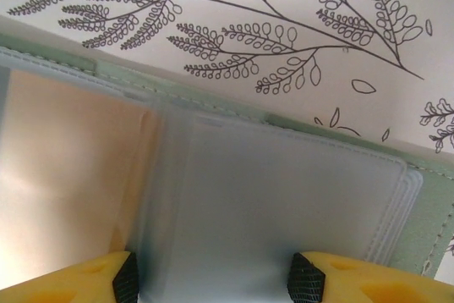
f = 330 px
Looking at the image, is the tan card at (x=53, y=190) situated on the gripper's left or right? Hmm, left.
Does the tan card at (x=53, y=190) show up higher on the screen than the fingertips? Yes.
